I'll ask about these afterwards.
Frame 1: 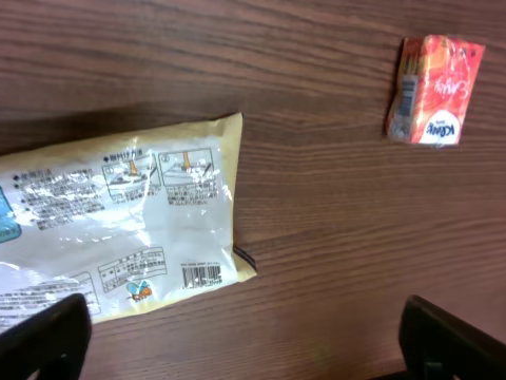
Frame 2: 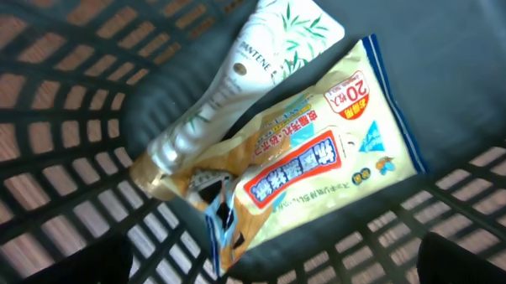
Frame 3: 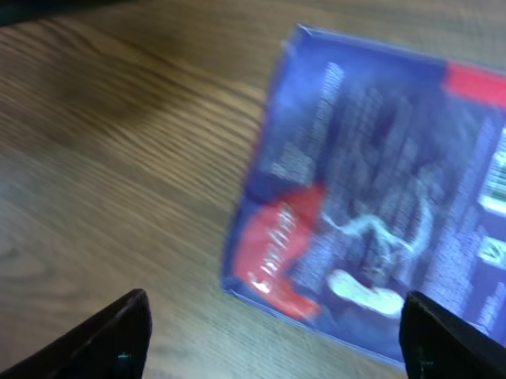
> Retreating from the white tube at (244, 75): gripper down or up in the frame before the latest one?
down
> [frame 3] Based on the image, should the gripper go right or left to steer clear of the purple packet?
left
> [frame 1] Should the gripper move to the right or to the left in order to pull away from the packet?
left
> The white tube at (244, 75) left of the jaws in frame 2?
yes
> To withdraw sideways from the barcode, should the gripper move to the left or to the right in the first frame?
right
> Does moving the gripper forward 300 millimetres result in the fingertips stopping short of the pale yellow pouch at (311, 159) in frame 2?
no
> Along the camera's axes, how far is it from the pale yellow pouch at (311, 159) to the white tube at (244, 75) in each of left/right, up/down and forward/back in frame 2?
56 millimetres to the left; 66 millimetres up; 26 millimetres back
